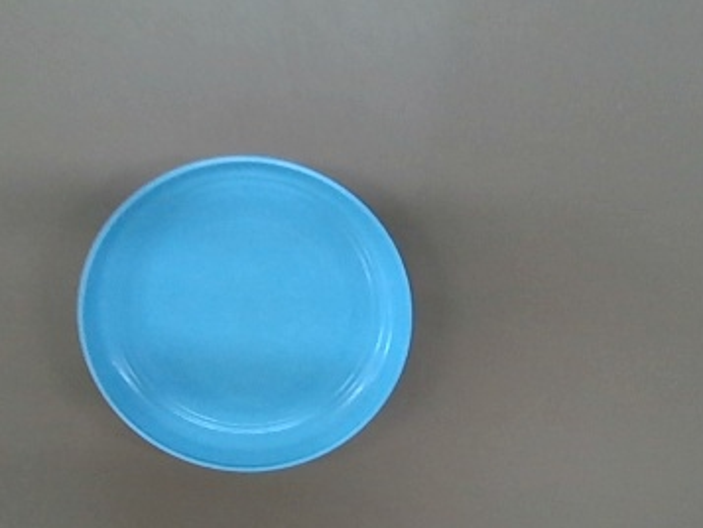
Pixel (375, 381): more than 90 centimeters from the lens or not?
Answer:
No
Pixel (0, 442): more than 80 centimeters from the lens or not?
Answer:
No
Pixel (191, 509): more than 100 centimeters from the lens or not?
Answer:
No
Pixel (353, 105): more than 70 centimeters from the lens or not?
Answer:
No
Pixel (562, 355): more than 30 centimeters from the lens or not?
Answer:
Yes
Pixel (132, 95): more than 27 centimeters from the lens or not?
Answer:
Yes
